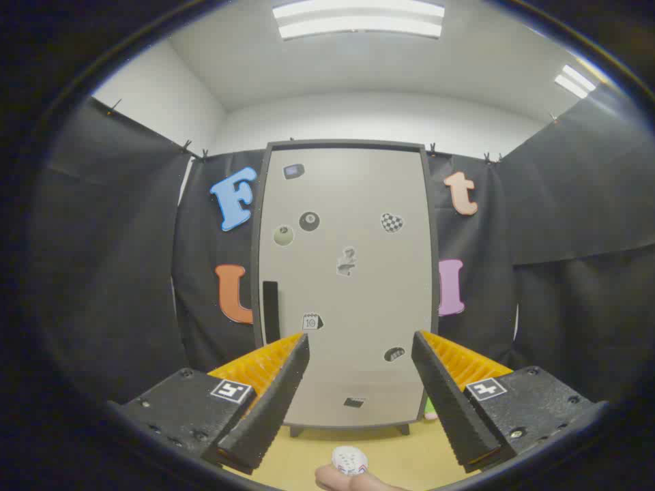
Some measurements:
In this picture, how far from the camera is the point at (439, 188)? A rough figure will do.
roughly 113 cm
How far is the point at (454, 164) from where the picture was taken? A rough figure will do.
roughly 114 cm
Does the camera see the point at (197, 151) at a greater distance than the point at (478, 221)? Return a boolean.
true
